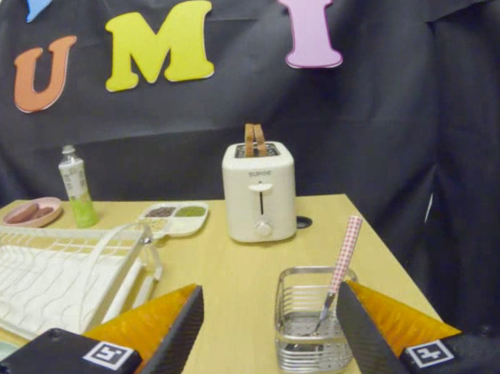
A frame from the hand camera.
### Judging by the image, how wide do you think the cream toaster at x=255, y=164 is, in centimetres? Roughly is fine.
11

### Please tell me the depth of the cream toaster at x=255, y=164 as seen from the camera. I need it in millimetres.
426

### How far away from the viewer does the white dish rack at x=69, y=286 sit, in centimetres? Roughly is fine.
31

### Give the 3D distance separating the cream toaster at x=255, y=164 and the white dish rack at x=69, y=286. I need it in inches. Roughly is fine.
15

